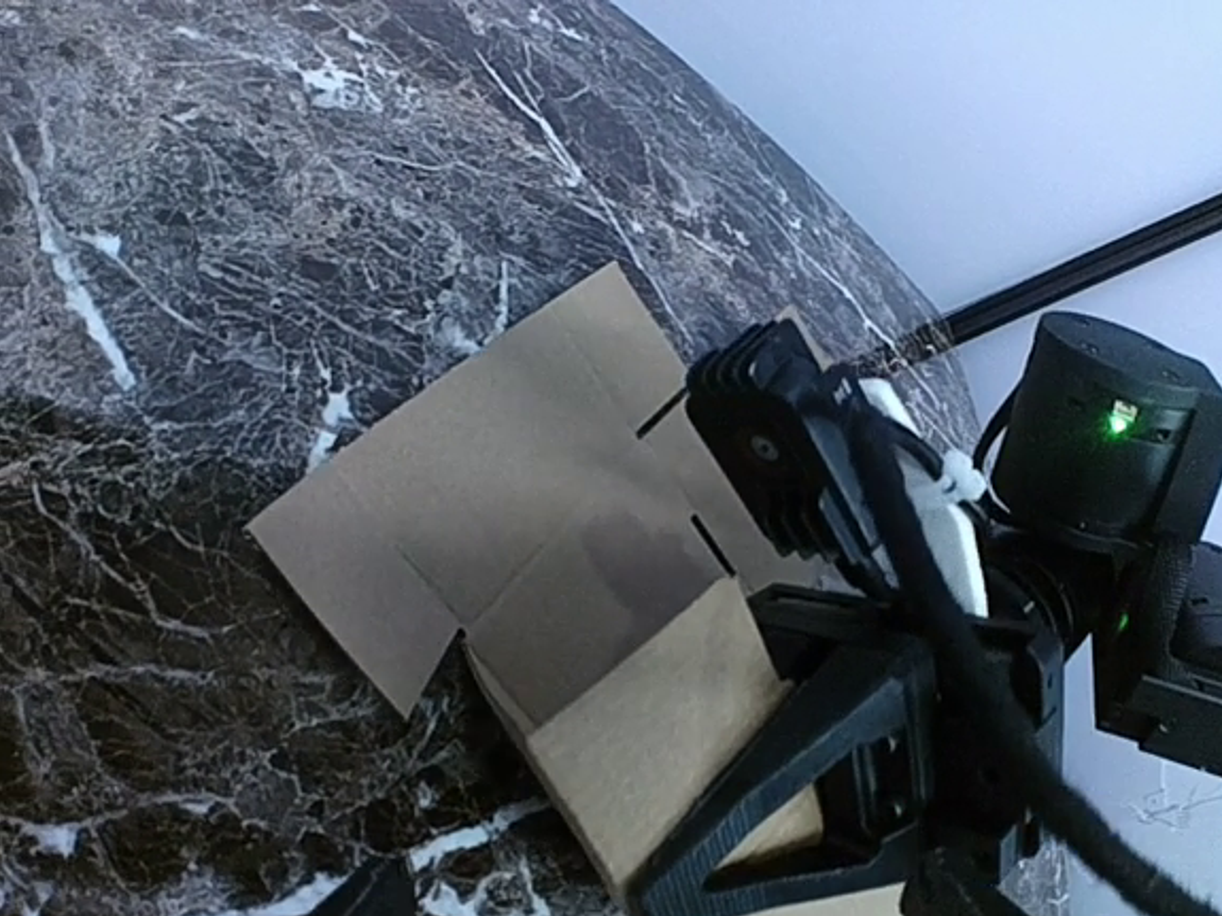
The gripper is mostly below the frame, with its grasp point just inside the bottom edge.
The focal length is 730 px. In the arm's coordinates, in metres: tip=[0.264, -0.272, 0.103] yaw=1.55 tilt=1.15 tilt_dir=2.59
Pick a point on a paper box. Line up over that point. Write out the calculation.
Paper box: at (538, 509)
Spot straight below the gripper: (366, 872)
Gap right in the image ≈ 0.044 m
Gap up in the image ≈ 0.113 m
Image right, in the arm's axes = (cos(yaw), sin(yaw)) = (cos(1.55), sin(1.55)) = (0.021, 1.000)
Image up, in the arm's axes = (-sin(yaw), cos(yaw)) = (-1.000, 0.021)
Move = gap right × image right + gap up × image up = 0.044 × (0.021, 1.000) + 0.113 × (-1.000, 0.021) = (-0.112, 0.046) m
Goal = tip + move = (0.264, -0.272) + (-0.112, 0.046) = (0.152, -0.226) m
Length of the move = √((-0.112)² + 0.046²) = 0.121 m
Already lined up (within 0.02 m)? 0.121 ≥ 0.02, so no
